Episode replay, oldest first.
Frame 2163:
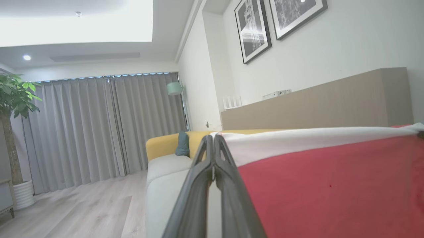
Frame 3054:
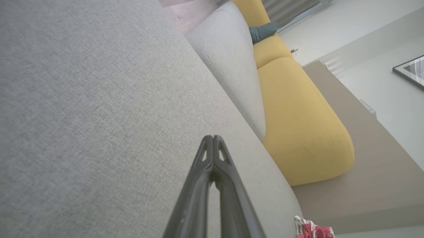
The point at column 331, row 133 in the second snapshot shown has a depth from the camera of 0.70 m.
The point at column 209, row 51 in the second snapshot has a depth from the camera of 0.59 m.
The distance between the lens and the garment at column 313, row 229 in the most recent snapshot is 0.45 m.
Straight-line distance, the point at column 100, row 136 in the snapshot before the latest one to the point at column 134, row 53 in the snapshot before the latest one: 1.82 m.
